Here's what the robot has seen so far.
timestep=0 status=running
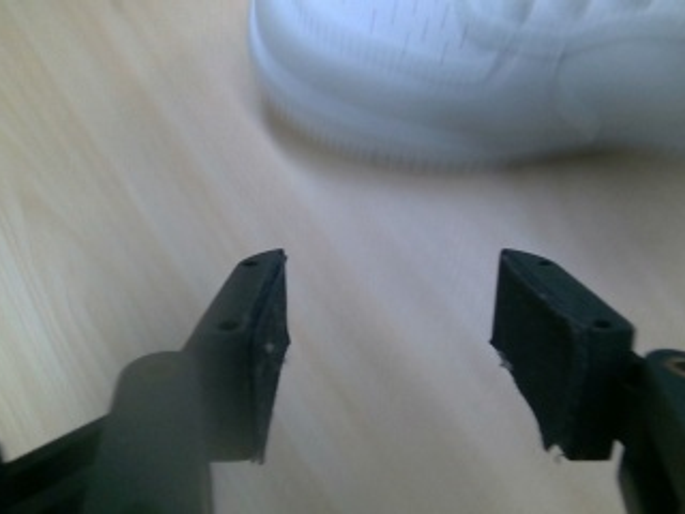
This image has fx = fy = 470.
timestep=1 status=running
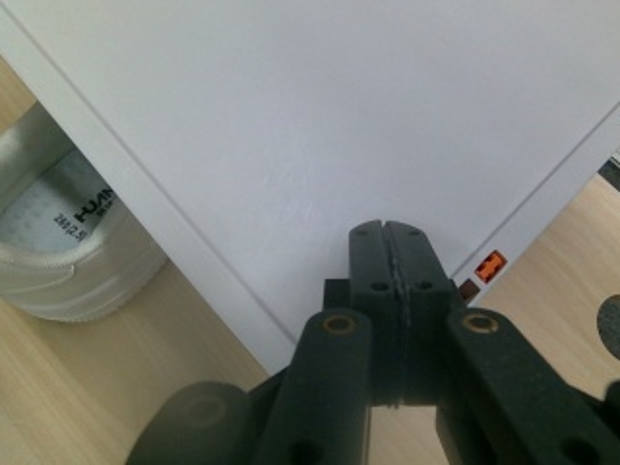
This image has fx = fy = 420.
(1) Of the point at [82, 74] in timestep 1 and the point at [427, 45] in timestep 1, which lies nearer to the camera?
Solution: The point at [82, 74] in timestep 1.
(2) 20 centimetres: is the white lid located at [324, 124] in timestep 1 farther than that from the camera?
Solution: No.
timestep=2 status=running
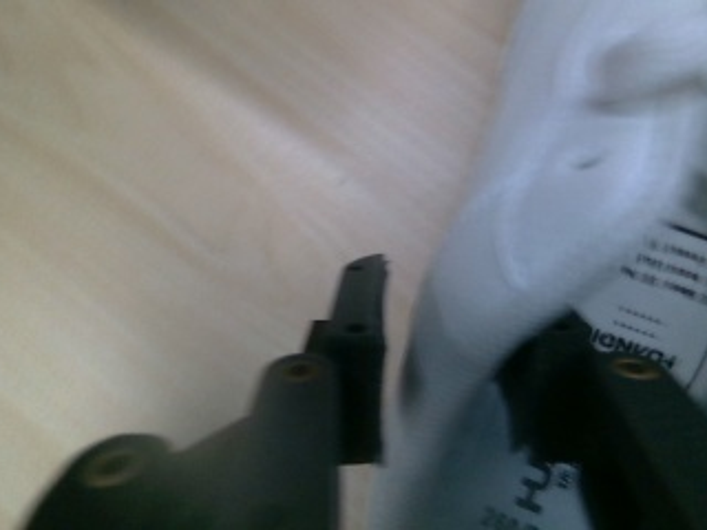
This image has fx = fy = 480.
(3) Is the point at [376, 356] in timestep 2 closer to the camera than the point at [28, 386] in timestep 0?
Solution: Yes.
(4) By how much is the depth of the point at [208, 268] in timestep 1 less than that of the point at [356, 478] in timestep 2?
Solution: 5 centimetres.
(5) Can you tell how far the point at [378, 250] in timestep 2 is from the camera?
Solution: 17 centimetres.
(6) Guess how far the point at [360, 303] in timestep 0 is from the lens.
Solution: 19 centimetres.
